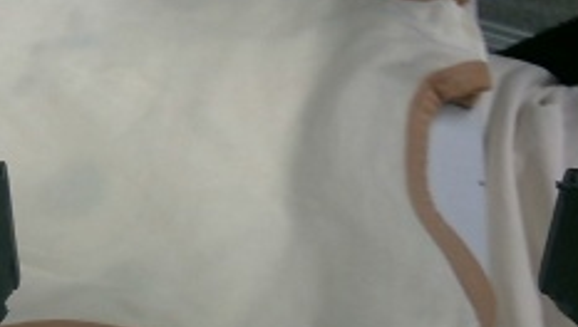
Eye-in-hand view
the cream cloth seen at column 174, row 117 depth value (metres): 0.19
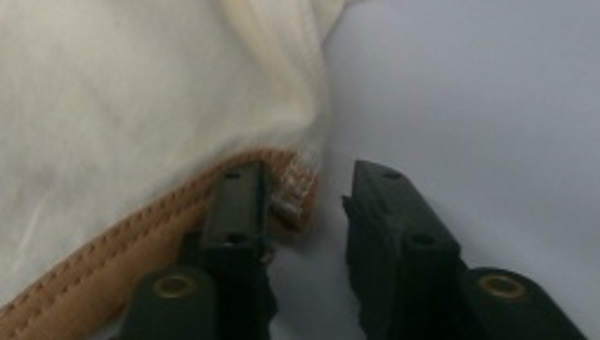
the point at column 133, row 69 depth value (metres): 0.14
